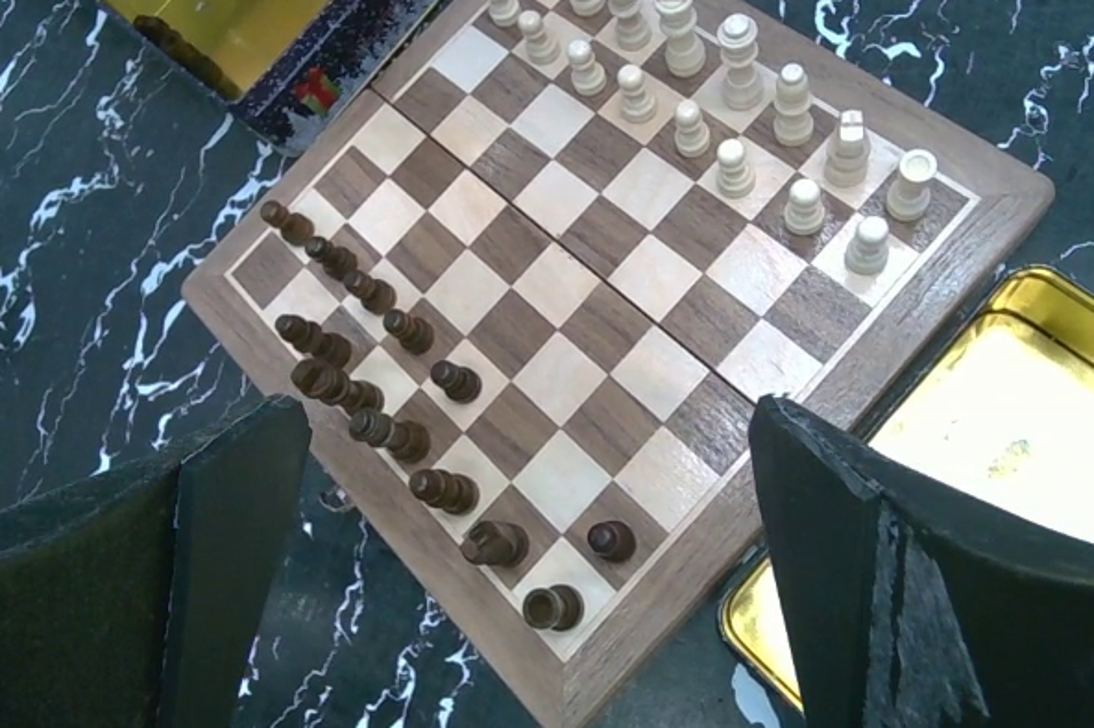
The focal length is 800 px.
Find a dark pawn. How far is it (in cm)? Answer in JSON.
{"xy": [446, 488], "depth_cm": 30.5}
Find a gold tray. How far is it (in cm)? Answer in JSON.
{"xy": [1061, 418], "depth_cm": 30.1}
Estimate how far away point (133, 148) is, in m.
0.483
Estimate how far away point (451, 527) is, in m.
0.329
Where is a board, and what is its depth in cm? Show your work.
Position in the image: (619, 289)
Opposite edges: (369, 521), (810, 42)
Span in pixels = √((810 - 369)² + (521 - 42)²) = 651 px
Physical span ≈ 28.4 cm
Distance from the camera = focal length · physical span / span in pixels = 800 · 28.4 / 651 = 34.9 cm
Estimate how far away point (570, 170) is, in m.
0.366
